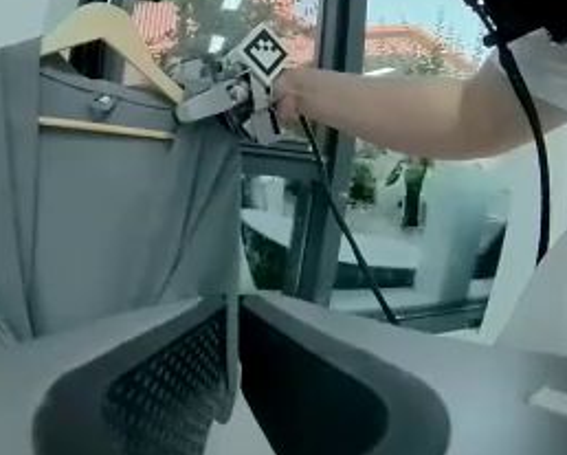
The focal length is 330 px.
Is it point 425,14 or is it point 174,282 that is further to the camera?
point 425,14

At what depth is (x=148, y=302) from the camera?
0.44 m

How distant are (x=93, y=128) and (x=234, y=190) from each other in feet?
0.68

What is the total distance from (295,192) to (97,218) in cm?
74.6

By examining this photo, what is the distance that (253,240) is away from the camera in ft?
3.56

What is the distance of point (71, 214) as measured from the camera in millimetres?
350

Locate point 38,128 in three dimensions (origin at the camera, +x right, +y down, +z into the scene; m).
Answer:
(-0.266, -0.096, 0.290)

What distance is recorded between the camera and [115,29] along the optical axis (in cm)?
30.9

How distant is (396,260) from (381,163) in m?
0.41

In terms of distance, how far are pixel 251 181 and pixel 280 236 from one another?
0.21 metres

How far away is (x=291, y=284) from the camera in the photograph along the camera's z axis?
115.2 cm

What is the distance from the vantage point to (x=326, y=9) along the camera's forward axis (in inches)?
33.73

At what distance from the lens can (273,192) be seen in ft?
3.40

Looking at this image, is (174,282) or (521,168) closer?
(174,282)

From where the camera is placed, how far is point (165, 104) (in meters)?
0.38

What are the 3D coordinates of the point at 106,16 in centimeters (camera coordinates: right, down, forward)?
(-20.6, -24.0, 29.8)

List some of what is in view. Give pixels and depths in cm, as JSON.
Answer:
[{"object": "robe", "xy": [69, 216], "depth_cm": 35.0}]

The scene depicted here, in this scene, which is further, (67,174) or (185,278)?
(185,278)
